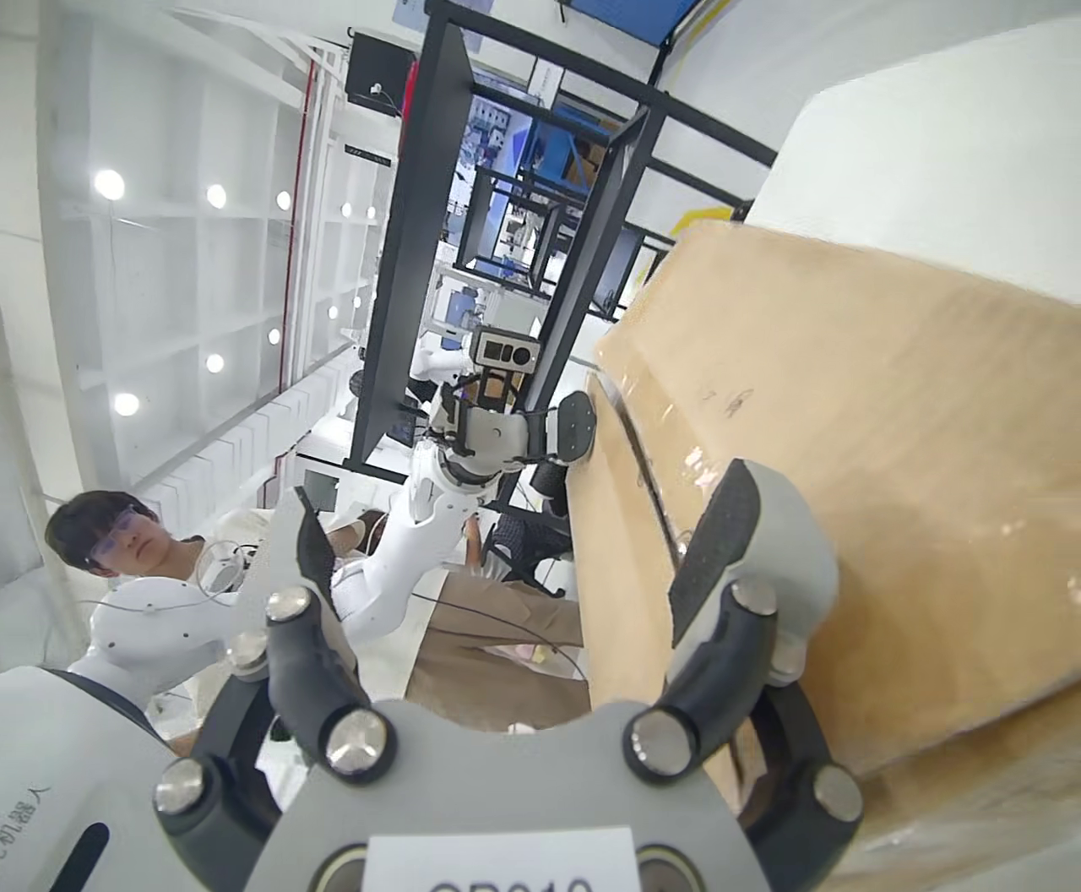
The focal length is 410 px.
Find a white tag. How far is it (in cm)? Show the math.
Pixel: (507, 862)
Endpoints: (366, 859), (636, 859)
Size in pixels = 636 - 366 = 270 px
Actual size ≈ 3.2 cm
Depth = focal length · actual size / size in pixels = 410 · 3.2 / 270 = 4.9 cm
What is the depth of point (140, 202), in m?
2.936
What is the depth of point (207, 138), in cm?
323.3
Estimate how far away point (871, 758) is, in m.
0.084
